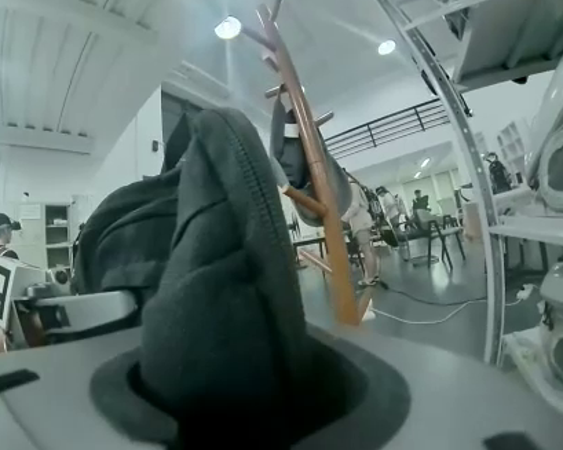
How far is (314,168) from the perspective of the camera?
14.36 inches

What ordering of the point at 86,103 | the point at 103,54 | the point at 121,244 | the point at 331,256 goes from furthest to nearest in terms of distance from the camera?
1. the point at 86,103
2. the point at 103,54
3. the point at 331,256
4. the point at 121,244

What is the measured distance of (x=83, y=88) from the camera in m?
1.242

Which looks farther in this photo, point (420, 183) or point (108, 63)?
point (420, 183)

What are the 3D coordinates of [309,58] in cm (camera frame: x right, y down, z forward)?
(77.9, -390.6, 412.7)

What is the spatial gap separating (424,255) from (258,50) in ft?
16.592

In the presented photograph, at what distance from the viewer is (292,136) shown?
41.1cm

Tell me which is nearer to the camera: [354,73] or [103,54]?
[103,54]

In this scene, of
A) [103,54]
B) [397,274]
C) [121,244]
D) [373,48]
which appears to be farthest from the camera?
[373,48]

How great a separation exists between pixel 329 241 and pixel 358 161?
19.879 feet

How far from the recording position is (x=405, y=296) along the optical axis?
1.873m

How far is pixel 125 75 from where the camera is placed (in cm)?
126.6

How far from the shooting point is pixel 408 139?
5042 mm

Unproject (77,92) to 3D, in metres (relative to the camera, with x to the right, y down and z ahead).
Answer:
(-2.008, -1.346, 1.251)

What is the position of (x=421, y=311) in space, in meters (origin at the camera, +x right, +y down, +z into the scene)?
(1.134, 0.689, 1.487)

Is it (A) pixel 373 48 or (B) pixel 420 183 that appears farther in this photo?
(B) pixel 420 183

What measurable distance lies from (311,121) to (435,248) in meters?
3.512

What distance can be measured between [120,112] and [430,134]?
21.471ft

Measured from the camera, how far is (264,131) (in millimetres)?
6355

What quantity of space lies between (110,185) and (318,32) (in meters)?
4.898

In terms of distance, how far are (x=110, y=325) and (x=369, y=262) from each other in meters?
2.612

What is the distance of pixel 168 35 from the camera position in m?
1.029

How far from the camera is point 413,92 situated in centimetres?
473.6
